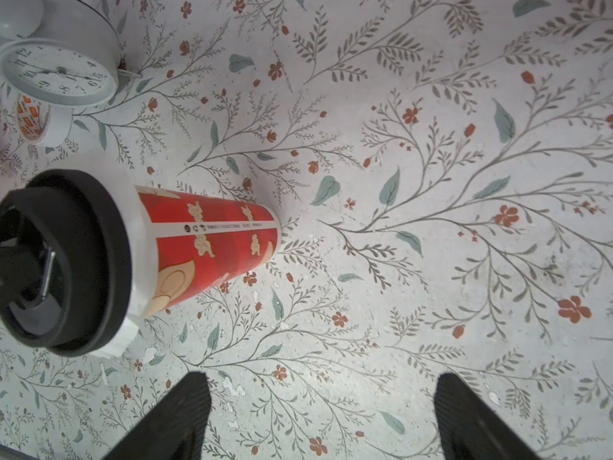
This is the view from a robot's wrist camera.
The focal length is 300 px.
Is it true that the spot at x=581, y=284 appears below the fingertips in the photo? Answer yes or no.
No.

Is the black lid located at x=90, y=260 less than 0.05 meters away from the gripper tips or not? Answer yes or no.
No

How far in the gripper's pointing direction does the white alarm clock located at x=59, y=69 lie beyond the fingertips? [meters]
About 0.302 meters, forward only.

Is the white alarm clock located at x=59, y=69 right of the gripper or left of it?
It's left for the white alarm clock located at x=59, y=69.

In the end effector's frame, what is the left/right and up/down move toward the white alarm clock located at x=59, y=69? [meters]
The in-plane displacement from the gripper axis to the white alarm clock located at x=59, y=69 amounts to 0.295 meters left and 0.080 meters up.

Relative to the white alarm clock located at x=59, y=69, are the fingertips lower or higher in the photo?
The fingertips are lower in the photo.

